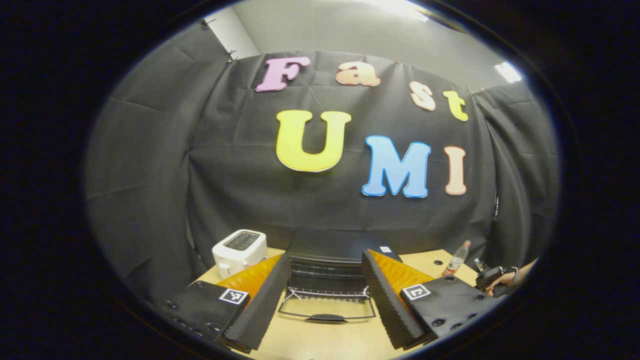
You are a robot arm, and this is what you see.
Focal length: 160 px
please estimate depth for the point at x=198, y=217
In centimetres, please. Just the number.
69.5
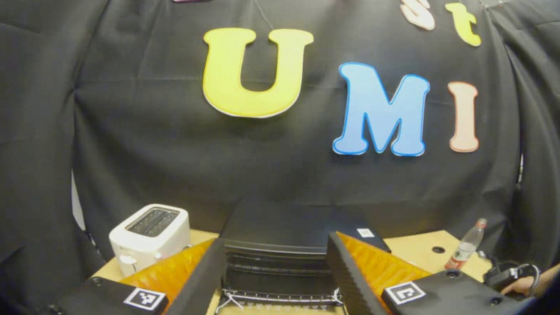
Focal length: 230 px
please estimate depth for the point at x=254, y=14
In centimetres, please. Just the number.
60.5
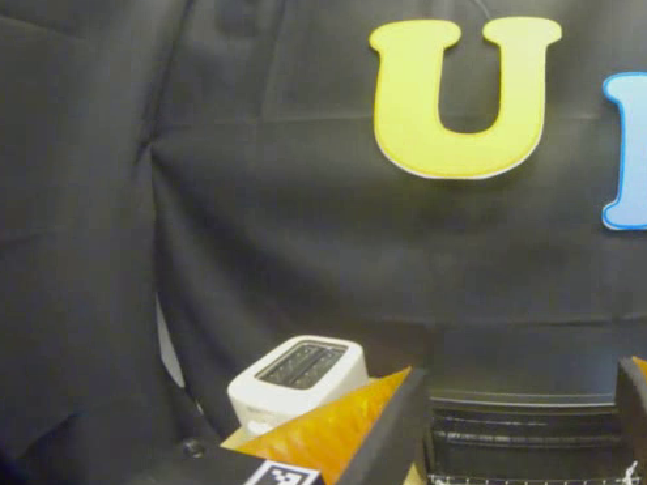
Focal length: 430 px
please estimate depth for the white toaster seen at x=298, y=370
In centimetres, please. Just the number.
57.9
